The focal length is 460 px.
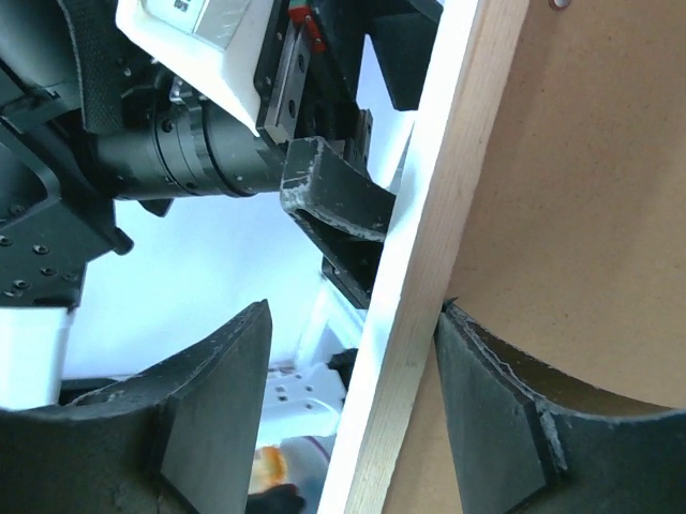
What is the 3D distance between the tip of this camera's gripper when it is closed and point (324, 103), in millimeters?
90

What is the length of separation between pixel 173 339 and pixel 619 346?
0.712 m

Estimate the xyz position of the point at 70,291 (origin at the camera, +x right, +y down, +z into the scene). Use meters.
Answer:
(-0.138, 0.018, 0.238)

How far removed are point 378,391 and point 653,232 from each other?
4.49 inches

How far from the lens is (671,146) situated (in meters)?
0.156

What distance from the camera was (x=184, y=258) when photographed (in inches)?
27.50

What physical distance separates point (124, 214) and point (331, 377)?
36.4 cm

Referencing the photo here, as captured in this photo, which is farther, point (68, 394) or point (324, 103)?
point (68, 394)

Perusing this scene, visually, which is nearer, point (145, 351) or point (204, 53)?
point (204, 53)

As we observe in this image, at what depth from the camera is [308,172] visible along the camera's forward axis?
12.5 cm

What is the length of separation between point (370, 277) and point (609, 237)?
8.6 centimetres

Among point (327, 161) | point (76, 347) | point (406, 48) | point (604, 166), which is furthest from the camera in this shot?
point (76, 347)

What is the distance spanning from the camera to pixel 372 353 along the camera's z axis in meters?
0.144

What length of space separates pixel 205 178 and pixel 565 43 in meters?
0.145

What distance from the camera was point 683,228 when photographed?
0.164 metres

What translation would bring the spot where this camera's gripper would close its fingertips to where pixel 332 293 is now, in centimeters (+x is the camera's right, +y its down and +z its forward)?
(-2.0, 4.6, 64.9)

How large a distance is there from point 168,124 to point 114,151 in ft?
0.102

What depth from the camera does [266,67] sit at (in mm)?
148

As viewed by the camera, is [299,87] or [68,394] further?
[68,394]

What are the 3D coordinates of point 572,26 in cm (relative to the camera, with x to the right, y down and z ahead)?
(6.9, -6.9, 13.6)

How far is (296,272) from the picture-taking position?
806 millimetres

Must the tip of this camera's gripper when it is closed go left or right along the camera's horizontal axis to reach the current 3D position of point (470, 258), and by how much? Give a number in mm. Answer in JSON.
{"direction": "right", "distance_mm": 38}

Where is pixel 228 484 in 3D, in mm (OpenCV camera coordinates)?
(-24, 49, 99)

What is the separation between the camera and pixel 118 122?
0.196m

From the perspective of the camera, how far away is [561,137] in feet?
0.475

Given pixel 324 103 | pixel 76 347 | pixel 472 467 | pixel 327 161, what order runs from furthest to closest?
pixel 76 347, pixel 324 103, pixel 327 161, pixel 472 467

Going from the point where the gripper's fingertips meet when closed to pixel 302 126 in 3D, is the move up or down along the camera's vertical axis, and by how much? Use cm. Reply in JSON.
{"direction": "up", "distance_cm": 6.6}
